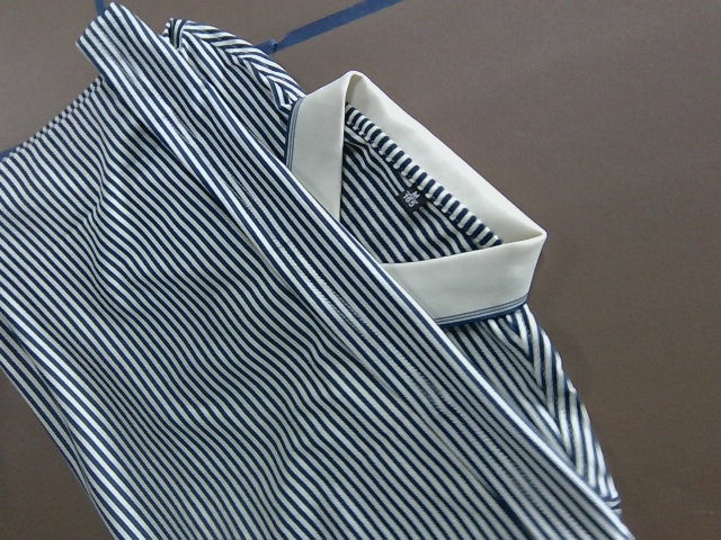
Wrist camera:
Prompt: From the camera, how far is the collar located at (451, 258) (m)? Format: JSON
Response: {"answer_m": 0.277}

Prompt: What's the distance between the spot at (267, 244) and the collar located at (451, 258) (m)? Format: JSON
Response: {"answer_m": 0.108}

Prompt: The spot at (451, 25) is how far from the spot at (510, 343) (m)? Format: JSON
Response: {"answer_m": 0.199}

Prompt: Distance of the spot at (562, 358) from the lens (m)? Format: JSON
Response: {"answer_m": 0.298}

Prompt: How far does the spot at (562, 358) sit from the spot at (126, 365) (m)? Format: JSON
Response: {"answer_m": 0.268}

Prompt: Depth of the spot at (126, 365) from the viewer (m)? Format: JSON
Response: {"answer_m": 0.334}

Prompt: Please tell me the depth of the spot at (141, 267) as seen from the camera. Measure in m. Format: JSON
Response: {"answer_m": 0.334}

